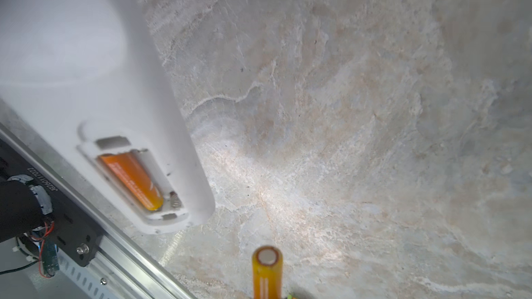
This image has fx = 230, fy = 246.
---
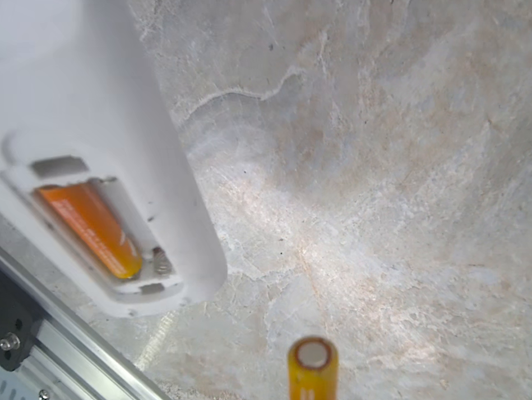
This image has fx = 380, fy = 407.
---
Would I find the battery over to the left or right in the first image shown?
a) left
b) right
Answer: a) left
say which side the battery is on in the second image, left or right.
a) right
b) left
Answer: b) left
